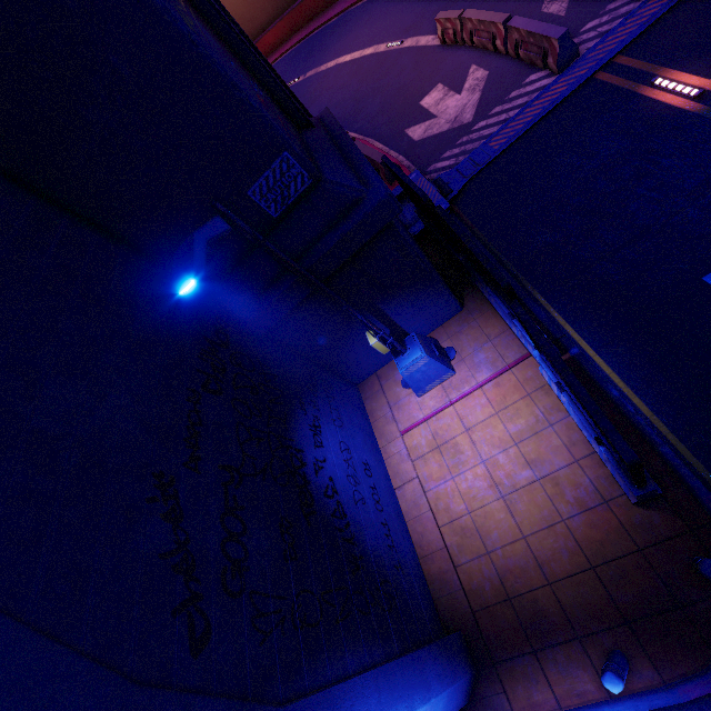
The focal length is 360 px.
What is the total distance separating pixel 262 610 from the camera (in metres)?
3.93

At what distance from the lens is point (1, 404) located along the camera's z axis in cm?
317

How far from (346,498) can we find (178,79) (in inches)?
259

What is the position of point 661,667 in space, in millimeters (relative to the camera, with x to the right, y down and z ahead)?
(3972, 4044, 4613)

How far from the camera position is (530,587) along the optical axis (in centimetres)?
575

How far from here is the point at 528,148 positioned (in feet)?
31.1

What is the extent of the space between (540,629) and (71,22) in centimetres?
996

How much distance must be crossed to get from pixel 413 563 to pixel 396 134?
46.8 ft

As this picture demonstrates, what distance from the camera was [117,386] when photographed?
4145 millimetres

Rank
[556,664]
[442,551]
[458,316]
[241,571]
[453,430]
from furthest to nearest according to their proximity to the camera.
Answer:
1. [458,316]
2. [453,430]
3. [442,551]
4. [556,664]
5. [241,571]

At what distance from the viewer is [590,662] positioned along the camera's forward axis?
502 cm

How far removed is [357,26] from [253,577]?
2732cm

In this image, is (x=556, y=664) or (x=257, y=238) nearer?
(x=257, y=238)

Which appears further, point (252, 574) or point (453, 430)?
point (453, 430)

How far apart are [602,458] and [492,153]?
8.62m

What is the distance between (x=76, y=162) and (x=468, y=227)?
8.47 meters

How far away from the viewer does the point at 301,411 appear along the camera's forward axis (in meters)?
6.82

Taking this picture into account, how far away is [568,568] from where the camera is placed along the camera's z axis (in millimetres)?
5551

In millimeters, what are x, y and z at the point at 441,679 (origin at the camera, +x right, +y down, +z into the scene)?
(1213, 4562, 5008)

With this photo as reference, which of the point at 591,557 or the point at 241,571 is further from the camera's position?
the point at 591,557

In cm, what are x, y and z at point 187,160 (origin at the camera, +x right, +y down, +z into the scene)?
(-242, -280, 510)

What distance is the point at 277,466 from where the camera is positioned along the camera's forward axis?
5.43 meters

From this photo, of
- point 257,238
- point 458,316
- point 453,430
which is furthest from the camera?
point 458,316
